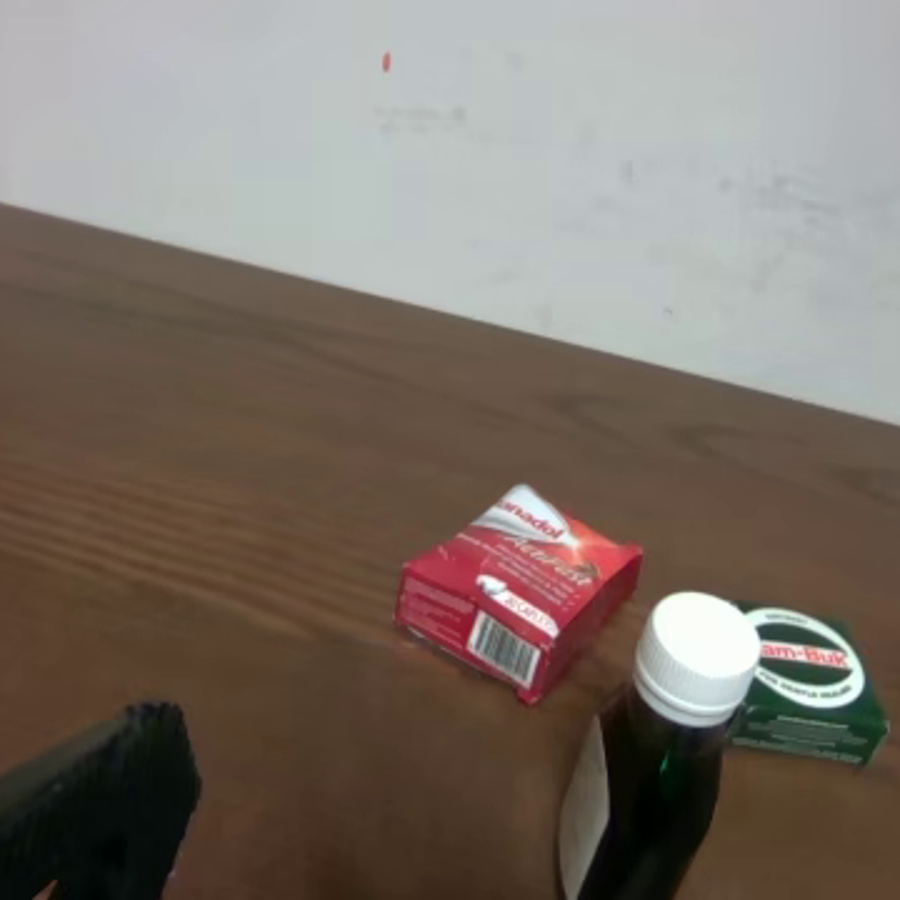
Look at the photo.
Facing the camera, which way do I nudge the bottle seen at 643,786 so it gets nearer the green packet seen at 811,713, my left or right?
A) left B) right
A)

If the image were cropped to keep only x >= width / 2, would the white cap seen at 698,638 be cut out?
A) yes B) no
B)

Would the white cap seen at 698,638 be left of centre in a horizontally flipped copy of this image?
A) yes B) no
A)

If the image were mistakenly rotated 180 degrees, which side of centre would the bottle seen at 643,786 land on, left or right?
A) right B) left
B)

